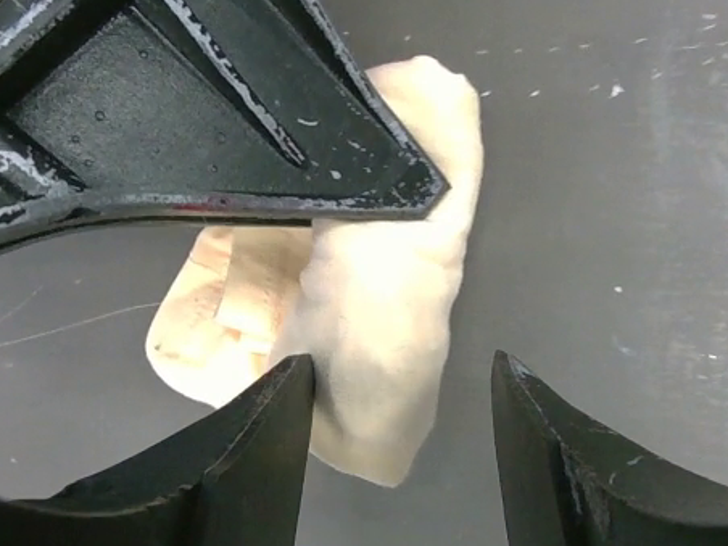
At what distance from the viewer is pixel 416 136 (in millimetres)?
155

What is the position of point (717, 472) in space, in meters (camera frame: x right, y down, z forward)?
(0.096, 0.054, 0.163)

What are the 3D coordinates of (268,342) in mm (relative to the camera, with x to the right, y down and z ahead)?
(-28, 20, 184)

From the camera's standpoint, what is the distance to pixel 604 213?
0.567ft

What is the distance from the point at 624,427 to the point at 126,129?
146 millimetres

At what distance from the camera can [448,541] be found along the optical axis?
189mm

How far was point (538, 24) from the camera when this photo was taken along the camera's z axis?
17.9 cm

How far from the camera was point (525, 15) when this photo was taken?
0.590ft

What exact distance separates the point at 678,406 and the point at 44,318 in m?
0.220

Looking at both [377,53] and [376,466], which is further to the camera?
[377,53]

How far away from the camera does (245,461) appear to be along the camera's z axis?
0.088 meters

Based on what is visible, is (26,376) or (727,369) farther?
(26,376)

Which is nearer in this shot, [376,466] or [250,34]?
[250,34]

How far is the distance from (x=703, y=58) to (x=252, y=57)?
12.0cm

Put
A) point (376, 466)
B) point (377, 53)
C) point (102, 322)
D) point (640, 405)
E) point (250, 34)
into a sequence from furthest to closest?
point (102, 322) > point (377, 53) > point (640, 405) > point (376, 466) > point (250, 34)

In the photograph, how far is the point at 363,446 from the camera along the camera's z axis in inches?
5.80

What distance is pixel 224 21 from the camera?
0.119 meters

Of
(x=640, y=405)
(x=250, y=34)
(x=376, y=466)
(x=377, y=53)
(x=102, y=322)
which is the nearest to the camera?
(x=250, y=34)

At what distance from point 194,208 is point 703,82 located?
0.445ft

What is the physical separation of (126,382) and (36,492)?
62 millimetres

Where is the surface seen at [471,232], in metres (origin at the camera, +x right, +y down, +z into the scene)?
(0.032, -0.012, 0.186)

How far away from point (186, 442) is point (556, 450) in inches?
2.10

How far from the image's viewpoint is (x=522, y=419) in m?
0.104
